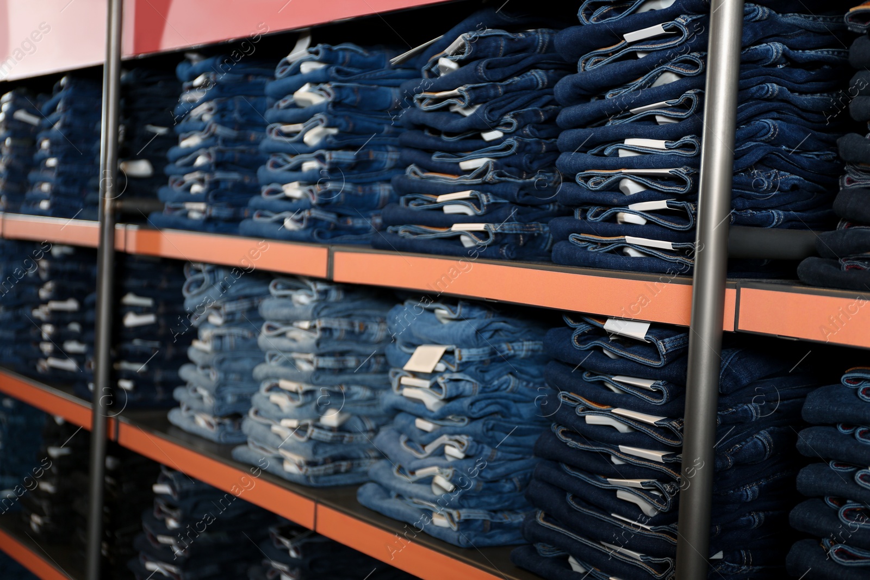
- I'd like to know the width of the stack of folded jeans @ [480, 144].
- 0.22 m.
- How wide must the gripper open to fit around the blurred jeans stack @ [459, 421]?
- 0.23 m.
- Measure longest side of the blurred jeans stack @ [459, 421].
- 0.34 m.
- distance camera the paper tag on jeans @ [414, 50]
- 1.60 m.
